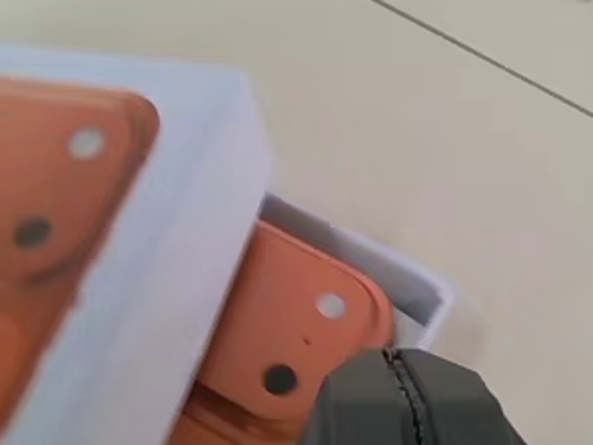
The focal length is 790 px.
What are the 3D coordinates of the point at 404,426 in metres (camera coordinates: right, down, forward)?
(0.010, 0.019, 0.073)

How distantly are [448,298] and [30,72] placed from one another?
0.330 ft

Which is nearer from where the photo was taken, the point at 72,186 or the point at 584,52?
the point at 72,186

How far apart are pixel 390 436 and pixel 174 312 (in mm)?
71

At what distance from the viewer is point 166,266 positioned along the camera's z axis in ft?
0.437

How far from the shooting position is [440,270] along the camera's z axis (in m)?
0.194

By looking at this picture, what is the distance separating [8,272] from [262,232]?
0.176 feet

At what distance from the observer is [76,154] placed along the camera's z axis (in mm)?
146

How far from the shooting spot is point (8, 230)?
0.454ft

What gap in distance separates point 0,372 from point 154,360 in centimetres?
2.4

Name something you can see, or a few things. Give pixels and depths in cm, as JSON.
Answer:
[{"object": "orange phone", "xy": [272, 334], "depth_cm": 15.3}, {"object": "white box", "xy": [380, 258], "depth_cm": 18.3}]

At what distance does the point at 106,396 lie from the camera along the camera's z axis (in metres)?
0.117

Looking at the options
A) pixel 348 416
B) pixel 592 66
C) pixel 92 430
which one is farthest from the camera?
pixel 592 66

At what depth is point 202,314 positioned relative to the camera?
0.464ft

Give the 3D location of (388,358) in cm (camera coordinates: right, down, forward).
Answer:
(1.0, 1.5, 8.8)

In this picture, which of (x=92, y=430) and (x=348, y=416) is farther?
(x=92, y=430)

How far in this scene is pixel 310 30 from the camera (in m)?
0.251

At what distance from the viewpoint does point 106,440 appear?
4.64 inches
